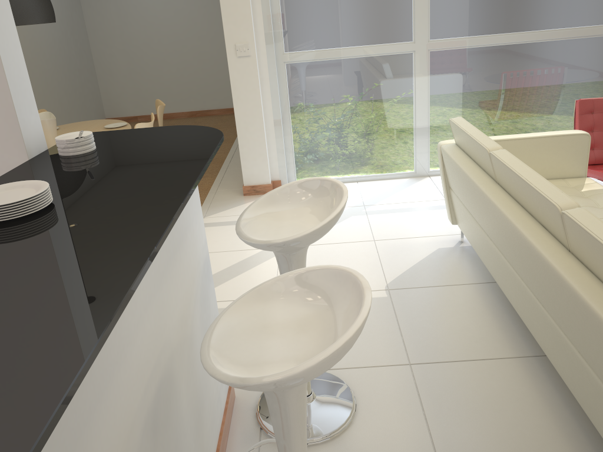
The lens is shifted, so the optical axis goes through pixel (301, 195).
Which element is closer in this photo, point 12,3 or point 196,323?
point 196,323

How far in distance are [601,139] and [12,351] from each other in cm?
424

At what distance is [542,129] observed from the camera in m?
4.92

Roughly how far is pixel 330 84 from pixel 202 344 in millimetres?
3763

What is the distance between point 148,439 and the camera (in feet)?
4.28

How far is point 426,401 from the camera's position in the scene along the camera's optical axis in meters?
2.29

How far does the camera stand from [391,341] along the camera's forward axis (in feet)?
8.90

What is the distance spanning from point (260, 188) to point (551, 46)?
9.60 ft

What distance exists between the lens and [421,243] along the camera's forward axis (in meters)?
3.73

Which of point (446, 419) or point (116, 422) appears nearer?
point (116, 422)

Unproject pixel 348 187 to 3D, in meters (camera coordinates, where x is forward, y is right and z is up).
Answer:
(4.97, 0.45, 0.07)

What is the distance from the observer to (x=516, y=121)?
4.89m

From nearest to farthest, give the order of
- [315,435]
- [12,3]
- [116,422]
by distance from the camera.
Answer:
[116,422] < [315,435] < [12,3]

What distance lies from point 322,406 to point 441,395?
539mm

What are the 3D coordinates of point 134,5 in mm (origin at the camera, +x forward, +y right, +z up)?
(8363, -2678, 3053)

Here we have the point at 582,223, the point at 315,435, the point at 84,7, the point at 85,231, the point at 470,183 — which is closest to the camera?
the point at 85,231

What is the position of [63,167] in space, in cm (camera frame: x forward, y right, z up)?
(185, -84, 10)

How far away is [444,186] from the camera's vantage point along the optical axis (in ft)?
11.5

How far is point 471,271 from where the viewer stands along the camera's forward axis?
3.31 meters

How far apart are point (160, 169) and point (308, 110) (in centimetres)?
327

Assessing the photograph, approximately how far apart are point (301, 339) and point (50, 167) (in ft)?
3.78

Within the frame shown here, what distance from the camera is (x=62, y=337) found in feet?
2.78

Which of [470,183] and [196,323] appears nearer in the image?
[196,323]
